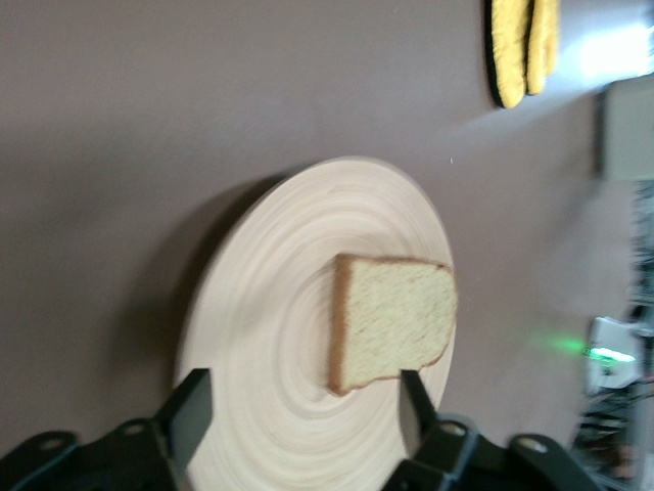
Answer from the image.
> The surface at <433, 293>: less than 19 centimetres from camera? Return a boolean.
false
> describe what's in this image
A slice of bread sits on a pale round plate between two dark gripper fingers, with a yellow and black item at the top and some electronics with a lit indicator off to the right.
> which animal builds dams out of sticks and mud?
the beaver
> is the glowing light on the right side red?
No, the glowing light on the right is green.
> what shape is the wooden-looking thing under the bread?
It's a round, flat disc.
